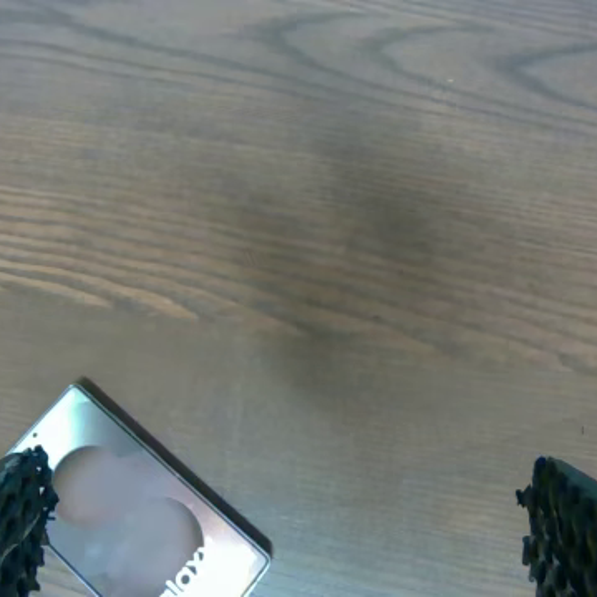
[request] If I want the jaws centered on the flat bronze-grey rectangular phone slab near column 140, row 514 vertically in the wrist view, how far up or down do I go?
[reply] Down: 179 mm
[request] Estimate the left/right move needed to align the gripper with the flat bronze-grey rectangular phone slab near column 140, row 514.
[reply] Left: 94 mm
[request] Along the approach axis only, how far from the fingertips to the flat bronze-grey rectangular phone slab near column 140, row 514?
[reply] 155 mm
